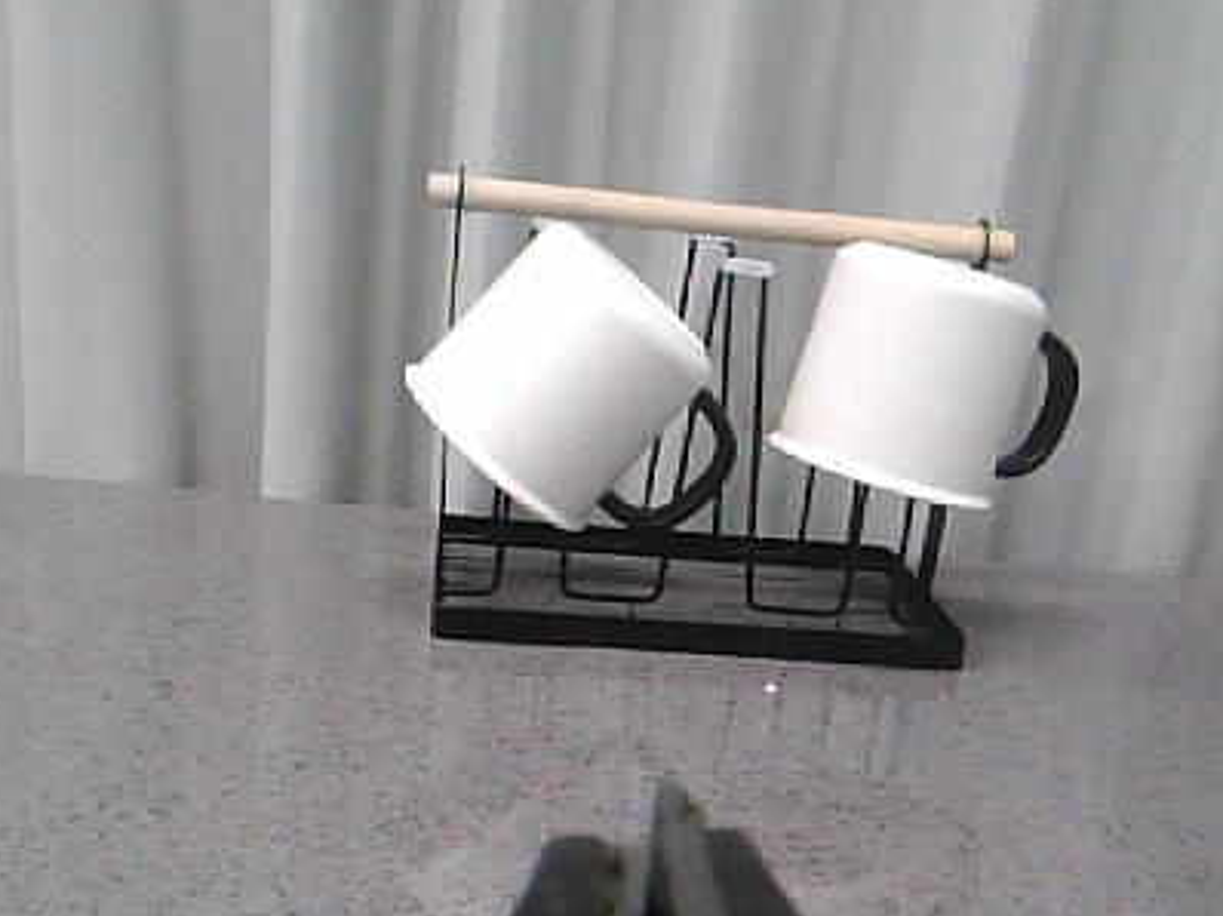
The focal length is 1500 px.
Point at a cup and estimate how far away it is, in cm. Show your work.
Location: (923, 345)
Opposite edges: (897, 493), (972, 269)
Span in pixels = √((972 - 897)² + (493 - 269)²) = 236 px
True span ≈ 8.7 cm
Distance = focal length × true span / span in pixels = 1500 × 8.7 / 236 = 55.3 cm
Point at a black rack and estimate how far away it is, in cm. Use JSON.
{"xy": [723, 588], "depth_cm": 71.0}
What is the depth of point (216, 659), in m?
0.57
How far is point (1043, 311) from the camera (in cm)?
58.0
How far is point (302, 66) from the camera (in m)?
0.70
